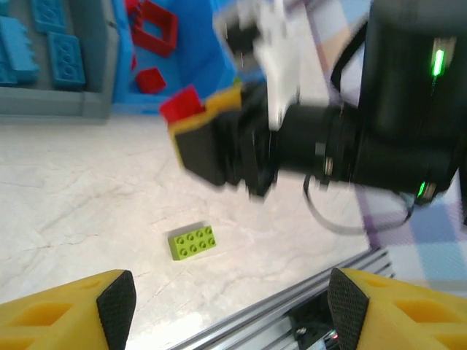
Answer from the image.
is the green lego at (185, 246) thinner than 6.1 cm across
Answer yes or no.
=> Yes
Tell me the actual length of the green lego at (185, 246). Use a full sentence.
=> At its longest, the green lego at (185, 246) measures roughly 6.5 cm.
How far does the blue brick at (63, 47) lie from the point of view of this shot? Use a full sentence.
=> Along the camera's viewing axis, the blue brick at (63, 47) is 35.1 cm out.
